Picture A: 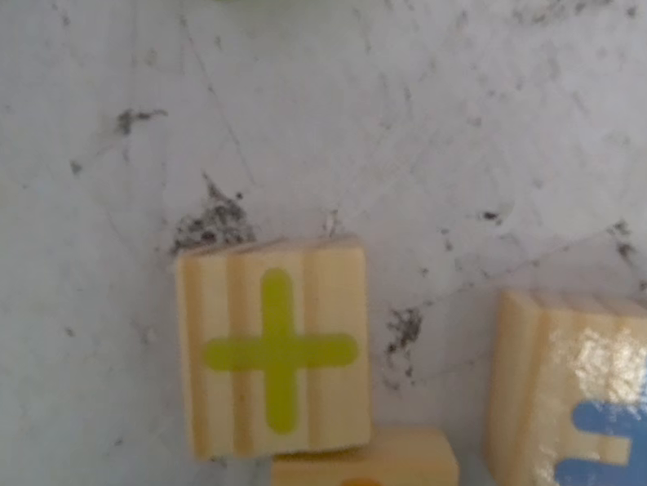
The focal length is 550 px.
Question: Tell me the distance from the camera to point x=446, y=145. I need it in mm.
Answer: 96 mm.

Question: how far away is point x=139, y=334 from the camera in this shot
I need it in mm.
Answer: 102 mm.

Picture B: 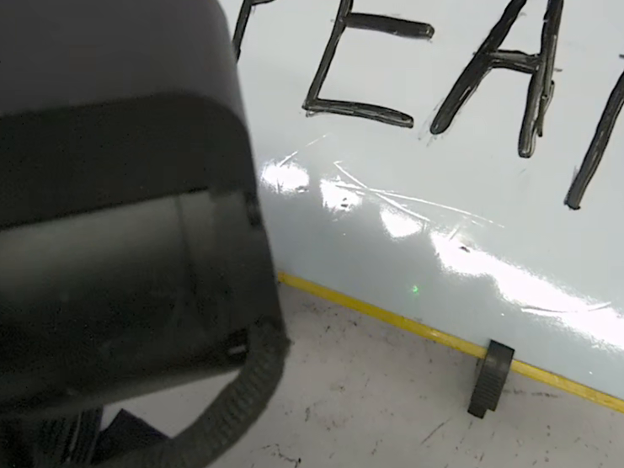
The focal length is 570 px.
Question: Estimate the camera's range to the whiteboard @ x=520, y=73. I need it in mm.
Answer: 303 mm.

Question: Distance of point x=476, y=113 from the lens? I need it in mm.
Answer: 308 mm.

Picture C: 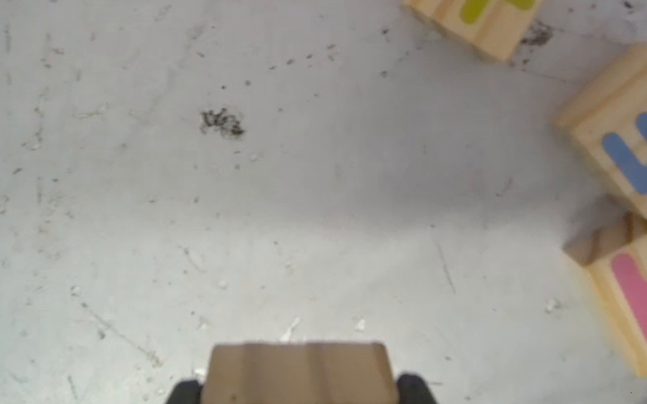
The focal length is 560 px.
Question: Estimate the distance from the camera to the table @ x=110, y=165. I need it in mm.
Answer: 159 mm.

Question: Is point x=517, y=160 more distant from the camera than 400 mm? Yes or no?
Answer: No.

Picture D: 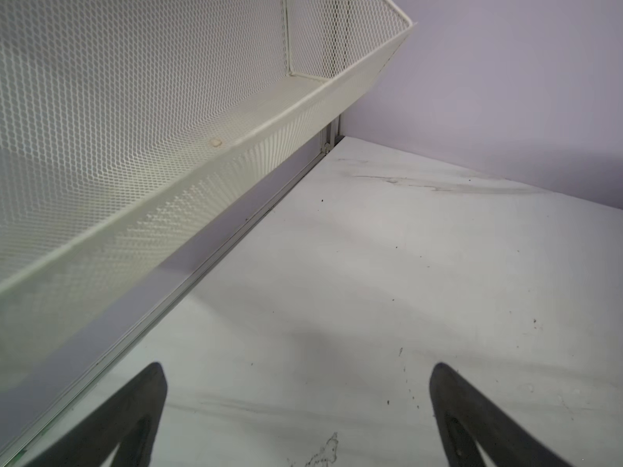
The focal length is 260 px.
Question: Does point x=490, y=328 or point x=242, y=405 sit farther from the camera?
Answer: Point x=490, y=328.

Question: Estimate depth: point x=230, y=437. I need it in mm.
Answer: 190 mm.

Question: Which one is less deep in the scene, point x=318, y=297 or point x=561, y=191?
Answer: Point x=318, y=297.

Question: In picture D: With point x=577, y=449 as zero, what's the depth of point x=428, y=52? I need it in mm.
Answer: 197 mm.

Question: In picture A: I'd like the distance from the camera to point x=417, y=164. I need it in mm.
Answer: 97 mm.

